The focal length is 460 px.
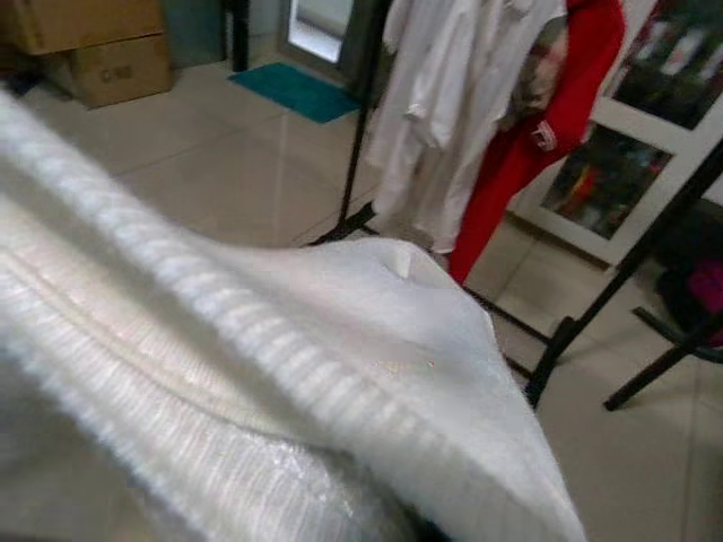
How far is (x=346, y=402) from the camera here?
3.09 inches

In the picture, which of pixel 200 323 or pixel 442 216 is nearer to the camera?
pixel 200 323

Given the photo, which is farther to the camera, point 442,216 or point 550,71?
point 442,216

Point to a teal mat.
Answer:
(299, 92)

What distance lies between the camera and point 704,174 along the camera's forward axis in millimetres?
725

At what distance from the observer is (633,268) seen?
2.810 ft

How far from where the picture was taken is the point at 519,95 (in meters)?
0.73

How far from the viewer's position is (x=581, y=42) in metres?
0.65

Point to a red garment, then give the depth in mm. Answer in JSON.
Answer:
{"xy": [531, 148], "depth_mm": 764}

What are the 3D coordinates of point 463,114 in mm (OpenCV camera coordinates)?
(183, -278, 819)

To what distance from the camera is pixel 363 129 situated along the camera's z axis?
1.08m

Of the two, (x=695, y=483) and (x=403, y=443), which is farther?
(x=695, y=483)

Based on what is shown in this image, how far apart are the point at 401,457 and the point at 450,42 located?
0.81 metres

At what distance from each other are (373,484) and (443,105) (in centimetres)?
80.3

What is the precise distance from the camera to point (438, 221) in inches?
37.72

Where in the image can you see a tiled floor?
(205, 169)

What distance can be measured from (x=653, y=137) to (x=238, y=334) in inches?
51.69

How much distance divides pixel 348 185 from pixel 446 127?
0.40 m

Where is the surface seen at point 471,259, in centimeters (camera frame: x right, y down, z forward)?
(23.0, -1.9, 96.0)

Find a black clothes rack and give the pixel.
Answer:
(359,125)

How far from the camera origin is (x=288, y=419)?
0.274 feet
